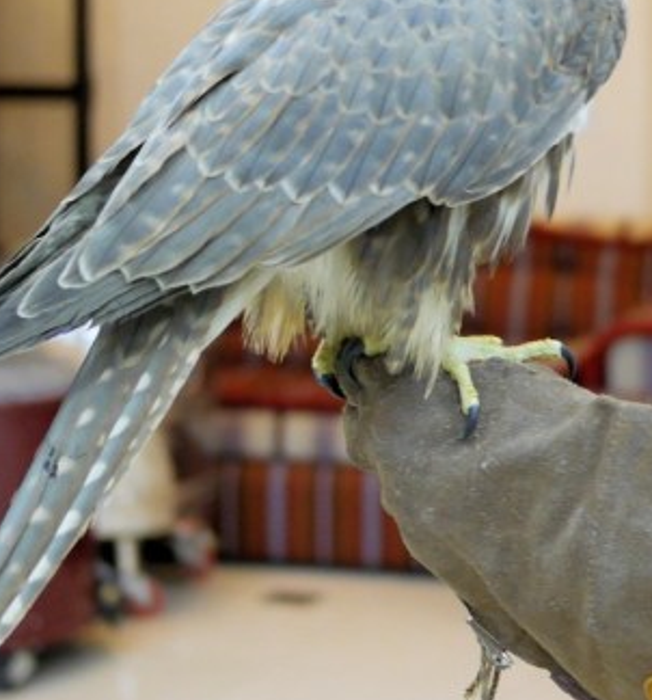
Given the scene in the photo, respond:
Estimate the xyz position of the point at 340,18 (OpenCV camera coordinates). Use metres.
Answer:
(0.01, -0.31, 1.78)

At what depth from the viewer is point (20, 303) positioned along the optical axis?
1611mm

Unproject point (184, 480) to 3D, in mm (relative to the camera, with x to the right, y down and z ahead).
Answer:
(-367, 337, 4989)

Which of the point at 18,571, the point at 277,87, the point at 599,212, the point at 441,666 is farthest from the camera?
the point at 599,212

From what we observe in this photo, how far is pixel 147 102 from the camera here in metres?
1.83

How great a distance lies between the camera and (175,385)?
161 cm

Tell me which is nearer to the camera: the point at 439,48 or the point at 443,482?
the point at 443,482

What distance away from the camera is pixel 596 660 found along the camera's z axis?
1.29m

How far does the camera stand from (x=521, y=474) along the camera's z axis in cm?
139

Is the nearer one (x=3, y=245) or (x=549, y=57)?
(x=549, y=57)

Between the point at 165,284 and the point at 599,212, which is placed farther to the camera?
the point at 599,212

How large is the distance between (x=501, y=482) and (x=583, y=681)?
16 centimetres

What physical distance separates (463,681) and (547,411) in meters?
2.95

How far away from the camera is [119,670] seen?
14.3 ft

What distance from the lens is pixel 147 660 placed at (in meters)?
4.44

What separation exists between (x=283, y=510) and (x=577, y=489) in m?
3.90

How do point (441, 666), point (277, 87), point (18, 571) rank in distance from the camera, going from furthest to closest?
1. point (441, 666)
2. point (277, 87)
3. point (18, 571)

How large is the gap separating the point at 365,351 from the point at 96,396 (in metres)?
0.30

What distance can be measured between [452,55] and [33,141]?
4.40 metres

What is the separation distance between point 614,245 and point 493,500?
12.7 feet

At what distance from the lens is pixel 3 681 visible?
4.21 metres

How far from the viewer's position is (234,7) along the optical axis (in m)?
1.84

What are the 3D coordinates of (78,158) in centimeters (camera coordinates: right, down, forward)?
(-75, -58, 577)
